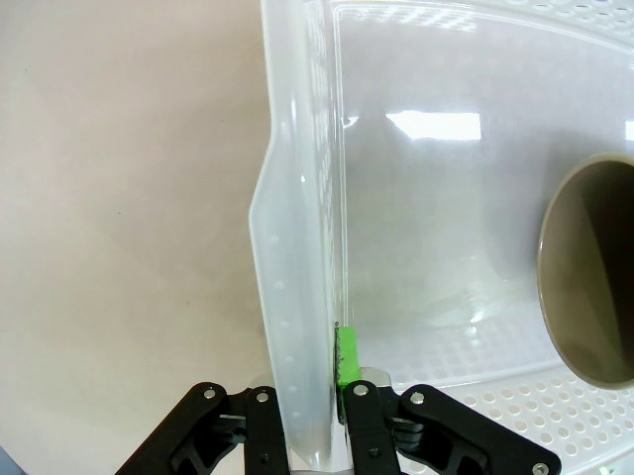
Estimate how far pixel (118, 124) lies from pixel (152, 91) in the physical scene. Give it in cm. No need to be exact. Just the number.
2
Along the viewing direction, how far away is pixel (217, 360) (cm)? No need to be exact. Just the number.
19
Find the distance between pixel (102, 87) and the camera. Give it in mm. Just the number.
136
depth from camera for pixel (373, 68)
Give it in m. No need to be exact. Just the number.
0.13
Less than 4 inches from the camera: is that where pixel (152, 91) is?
nope
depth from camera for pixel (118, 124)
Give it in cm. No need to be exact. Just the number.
14
